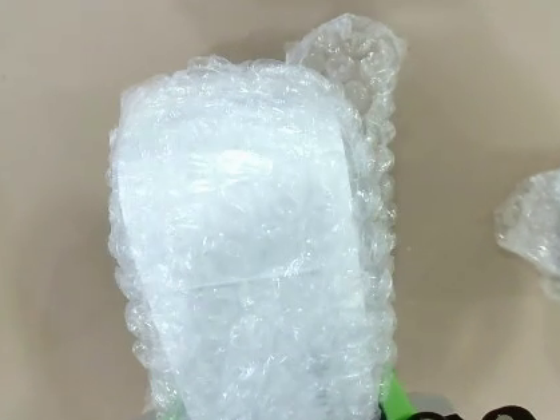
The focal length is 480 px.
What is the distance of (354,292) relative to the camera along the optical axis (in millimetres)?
97

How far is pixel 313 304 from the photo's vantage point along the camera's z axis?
0.10 metres

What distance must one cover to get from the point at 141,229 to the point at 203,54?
0.368 ft

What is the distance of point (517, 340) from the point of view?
0.21m

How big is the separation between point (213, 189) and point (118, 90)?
0.12 metres

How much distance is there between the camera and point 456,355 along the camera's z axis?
8.34 inches

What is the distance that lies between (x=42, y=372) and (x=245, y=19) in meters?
0.21

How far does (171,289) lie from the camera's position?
92 mm

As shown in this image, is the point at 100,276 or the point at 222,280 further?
the point at 100,276

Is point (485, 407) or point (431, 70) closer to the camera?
point (431, 70)

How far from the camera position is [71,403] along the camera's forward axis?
242 mm

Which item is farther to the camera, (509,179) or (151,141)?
(509,179)

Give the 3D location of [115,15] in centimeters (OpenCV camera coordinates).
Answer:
(-6.6, -7.9, 17.9)

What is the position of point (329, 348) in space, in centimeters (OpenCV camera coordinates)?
(1.0, 2.9, 9.9)

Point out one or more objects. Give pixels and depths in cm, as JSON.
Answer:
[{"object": "wrapped clock", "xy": [247, 320], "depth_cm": 9.5}]

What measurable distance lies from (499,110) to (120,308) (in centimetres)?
18.8

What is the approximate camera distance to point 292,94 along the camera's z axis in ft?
0.31

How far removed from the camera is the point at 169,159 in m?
0.09
